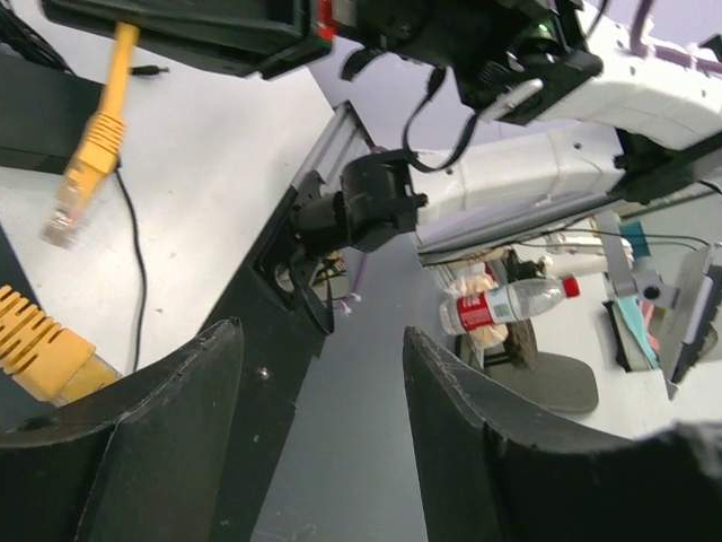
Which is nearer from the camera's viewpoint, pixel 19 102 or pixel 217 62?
pixel 217 62

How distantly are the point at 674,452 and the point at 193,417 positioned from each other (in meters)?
0.088

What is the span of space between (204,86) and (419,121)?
0.379 meters

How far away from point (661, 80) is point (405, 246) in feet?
1.692

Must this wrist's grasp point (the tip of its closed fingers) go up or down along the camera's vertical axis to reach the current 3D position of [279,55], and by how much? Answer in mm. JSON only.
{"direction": "up", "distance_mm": 102}

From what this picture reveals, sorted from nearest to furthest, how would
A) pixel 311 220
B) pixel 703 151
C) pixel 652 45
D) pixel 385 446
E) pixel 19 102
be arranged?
pixel 19 102 → pixel 652 45 → pixel 703 151 → pixel 311 220 → pixel 385 446

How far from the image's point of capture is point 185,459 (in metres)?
0.094

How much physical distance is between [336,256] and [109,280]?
1.037ft

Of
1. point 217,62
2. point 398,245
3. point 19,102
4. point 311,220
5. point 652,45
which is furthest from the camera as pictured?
point 398,245

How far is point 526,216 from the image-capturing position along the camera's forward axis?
80.1cm

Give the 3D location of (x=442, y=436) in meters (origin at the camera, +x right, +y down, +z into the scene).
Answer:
(0.014, 0.029, 0.087)

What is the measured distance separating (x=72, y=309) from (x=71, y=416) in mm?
273

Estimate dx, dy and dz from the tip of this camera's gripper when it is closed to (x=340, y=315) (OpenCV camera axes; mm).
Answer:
(-13, 35, 441)

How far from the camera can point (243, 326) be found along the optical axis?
44.1 cm

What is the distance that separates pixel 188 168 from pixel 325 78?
365 millimetres

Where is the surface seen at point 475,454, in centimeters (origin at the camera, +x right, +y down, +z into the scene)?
(1.5, 2.5, 6.6)

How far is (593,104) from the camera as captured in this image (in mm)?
331

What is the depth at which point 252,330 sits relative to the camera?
0.450 metres

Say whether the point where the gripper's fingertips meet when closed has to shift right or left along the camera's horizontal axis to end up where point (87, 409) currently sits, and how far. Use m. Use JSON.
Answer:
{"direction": "left", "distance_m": 0.033}

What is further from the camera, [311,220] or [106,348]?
[311,220]

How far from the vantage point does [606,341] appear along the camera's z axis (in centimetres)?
268.1

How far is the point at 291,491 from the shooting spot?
17.17 inches

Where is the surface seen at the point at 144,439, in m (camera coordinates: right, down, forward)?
(-0.034, 0.027, 0.075)

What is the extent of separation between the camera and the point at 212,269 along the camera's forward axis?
0.428 m

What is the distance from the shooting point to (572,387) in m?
2.455

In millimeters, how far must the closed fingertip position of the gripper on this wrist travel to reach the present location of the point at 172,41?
118

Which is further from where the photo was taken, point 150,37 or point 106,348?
point 106,348
